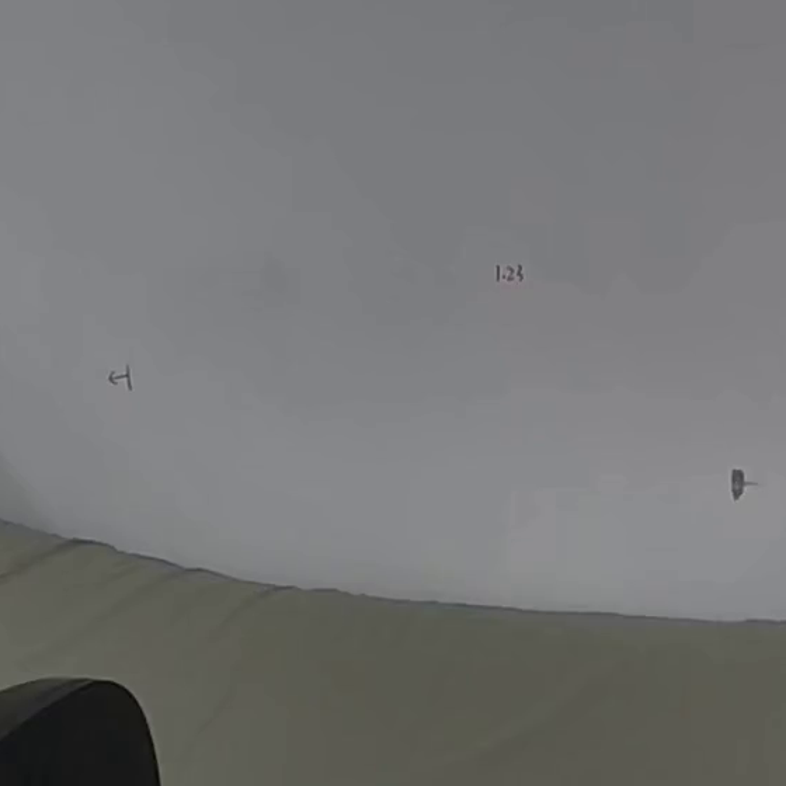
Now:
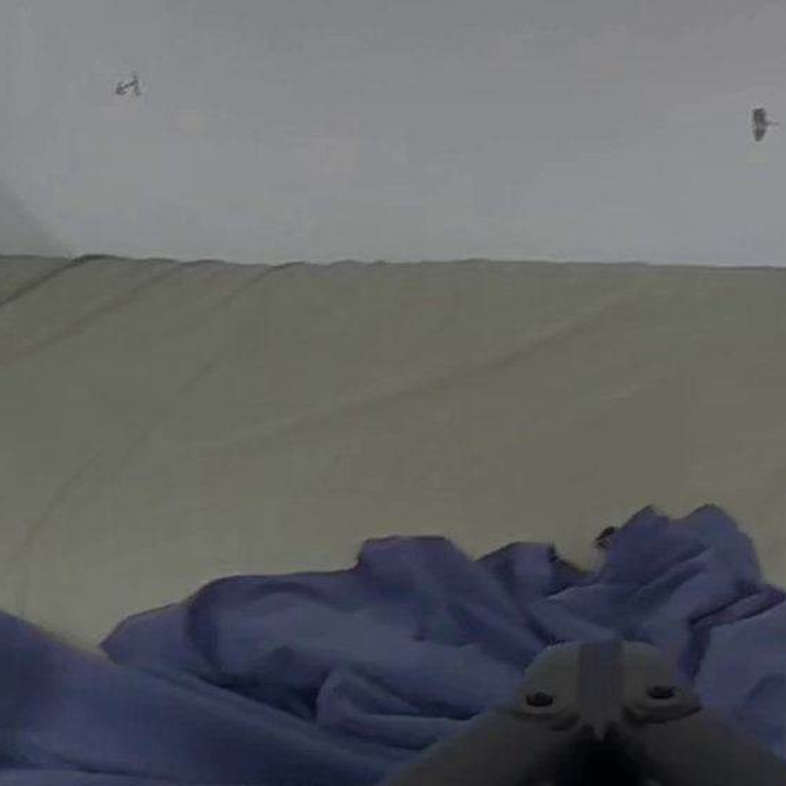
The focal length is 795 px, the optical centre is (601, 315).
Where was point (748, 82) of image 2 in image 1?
[728, 442]
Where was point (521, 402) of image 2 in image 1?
out of view
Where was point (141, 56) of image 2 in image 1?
[135, 350]
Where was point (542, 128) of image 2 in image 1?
[527, 477]
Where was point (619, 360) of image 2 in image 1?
[599, 755]
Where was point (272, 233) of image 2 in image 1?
[256, 544]
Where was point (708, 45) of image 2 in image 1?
[691, 407]
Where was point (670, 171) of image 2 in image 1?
[648, 524]
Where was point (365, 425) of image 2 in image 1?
out of view
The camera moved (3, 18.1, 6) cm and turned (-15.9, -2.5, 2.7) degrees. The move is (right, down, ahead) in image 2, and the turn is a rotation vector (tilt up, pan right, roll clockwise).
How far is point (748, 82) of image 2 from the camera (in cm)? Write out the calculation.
In image 1: (728, 442)
Lens distortion: too large to triangulate
Depth by eye: about 105.4 cm
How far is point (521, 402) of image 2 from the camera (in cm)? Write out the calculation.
In image 1: out of view, so can't triangulate
Depth by eye: about 66.7 cm
